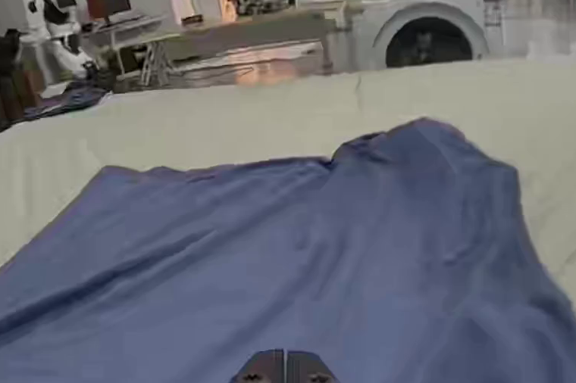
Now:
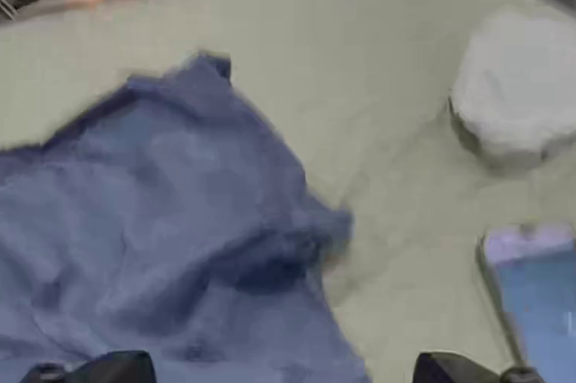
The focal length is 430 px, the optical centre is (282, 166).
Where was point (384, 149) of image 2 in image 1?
out of view
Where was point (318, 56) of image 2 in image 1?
[549, 156]
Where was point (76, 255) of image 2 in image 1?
[385, 346]
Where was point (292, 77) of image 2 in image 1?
[533, 177]
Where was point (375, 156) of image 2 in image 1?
out of view
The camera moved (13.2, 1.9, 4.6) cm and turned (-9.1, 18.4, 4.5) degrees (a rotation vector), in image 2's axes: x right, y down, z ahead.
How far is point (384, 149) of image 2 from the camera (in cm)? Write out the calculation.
In image 1: out of view, so can't triangulate
Depth by eye: about 36.7 cm
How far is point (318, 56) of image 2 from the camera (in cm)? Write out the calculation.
In image 1: (549, 156)
Lens distortion: too large to triangulate
Depth by eye: about 55.1 cm
